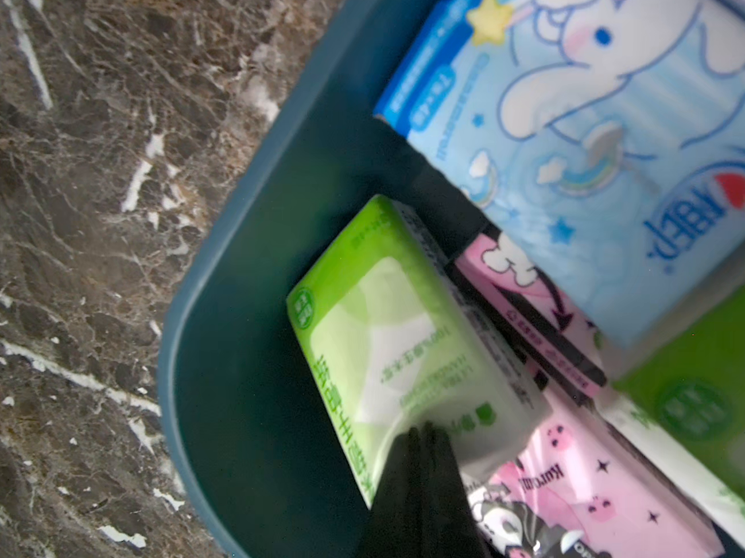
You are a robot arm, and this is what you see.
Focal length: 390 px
Going straight to the green tissue pack near (410, 358) from the pink pack near (575, 501), does the wrist move toward the image's left or right side? left
Would a line sliding down from the top of the photo reach the green tissue pack near (410, 358) before the pink pack near (575, 501)? yes
Relative to the gripper in the camera image, which side does the pink pack near (575, 501) leave unoccupied, right or left? left
If you listed the objects in the order a Hebrew reader scans a line, which comes last, the green tissue pack near (410, 358) or the blue cartoon pack near (624, 124)? the green tissue pack
Assuming grippers parked at each side edge of the image and the closer one picks things up, will the left gripper pick up the blue cartoon pack near (624, 124)? no
